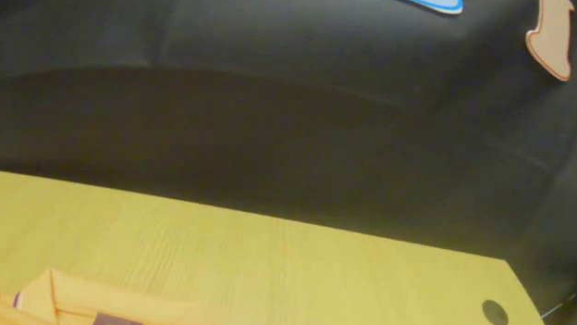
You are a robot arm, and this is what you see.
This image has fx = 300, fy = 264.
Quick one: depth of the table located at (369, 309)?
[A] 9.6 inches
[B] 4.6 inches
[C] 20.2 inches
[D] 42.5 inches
[A]
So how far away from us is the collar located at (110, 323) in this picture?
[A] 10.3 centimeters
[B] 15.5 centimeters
[B]
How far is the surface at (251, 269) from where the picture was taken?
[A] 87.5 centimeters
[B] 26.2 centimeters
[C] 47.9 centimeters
[B]
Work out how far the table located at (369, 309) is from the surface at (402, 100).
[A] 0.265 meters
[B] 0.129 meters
[A]
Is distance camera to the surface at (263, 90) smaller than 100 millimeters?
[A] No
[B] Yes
[A]
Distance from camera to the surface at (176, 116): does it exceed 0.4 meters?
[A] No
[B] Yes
[A]
